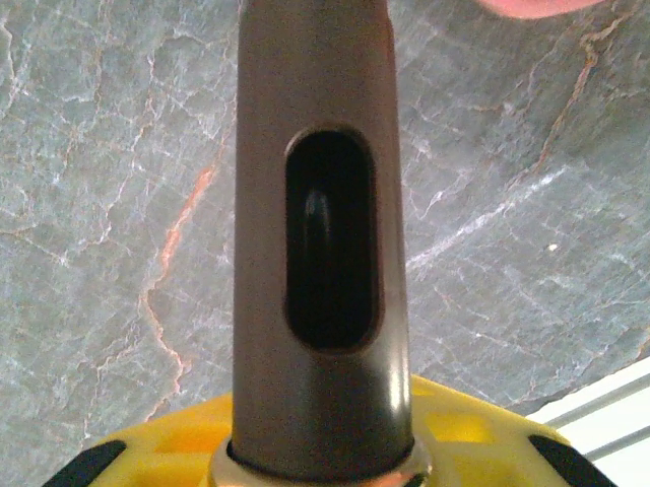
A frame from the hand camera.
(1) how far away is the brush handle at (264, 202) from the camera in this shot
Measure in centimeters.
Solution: About 5 cm
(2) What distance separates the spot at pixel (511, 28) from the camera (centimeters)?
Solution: About 15 cm
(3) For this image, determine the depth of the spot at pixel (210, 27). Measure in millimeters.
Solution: About 153 mm
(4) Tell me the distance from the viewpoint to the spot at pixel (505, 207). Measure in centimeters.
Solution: About 17 cm
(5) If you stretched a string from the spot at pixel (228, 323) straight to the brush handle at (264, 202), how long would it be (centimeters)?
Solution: About 15 cm
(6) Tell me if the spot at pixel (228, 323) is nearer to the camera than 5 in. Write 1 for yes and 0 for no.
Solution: 0
